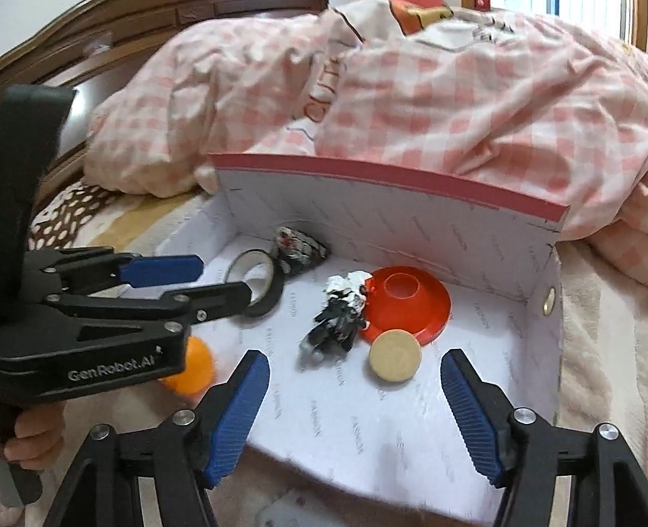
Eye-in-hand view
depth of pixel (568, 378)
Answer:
5.8 inches
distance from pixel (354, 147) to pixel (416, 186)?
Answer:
4.7 inches
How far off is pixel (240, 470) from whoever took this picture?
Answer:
6.0 inches
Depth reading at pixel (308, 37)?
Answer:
11.7 inches
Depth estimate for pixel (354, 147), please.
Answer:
11.1 inches
